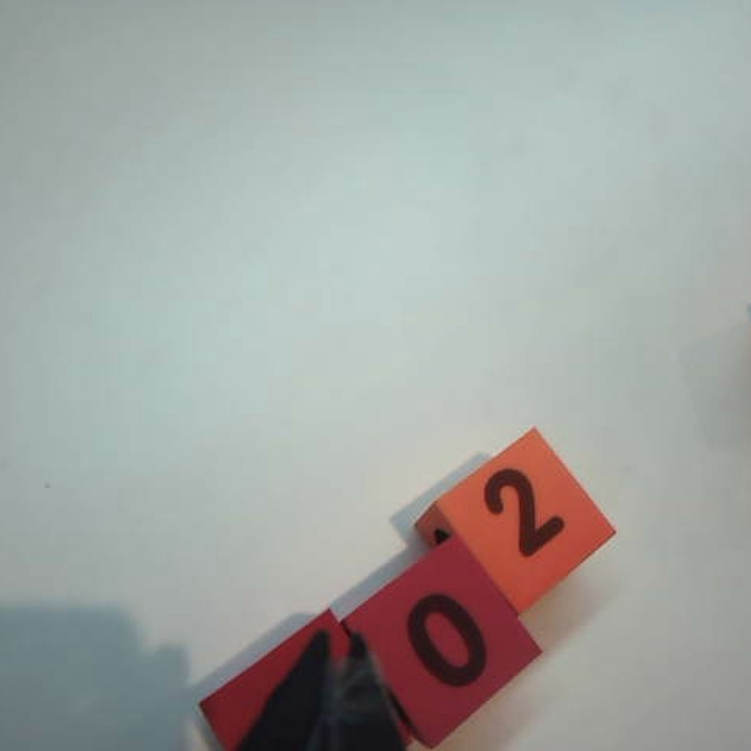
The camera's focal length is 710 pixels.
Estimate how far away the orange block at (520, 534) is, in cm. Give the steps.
Real span ≈ 4.8 cm
Opposite edges: (472, 473), (556, 580)
Span in pixels = √((556 - 472)² + (580 - 473)²) = 136 px
Distance from the camera = focal length × real span / span in pixels = 710 × 4.8 / 136 = 25.1 cm
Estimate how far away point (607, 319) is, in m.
0.36
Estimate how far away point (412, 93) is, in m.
0.39
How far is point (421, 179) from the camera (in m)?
0.37
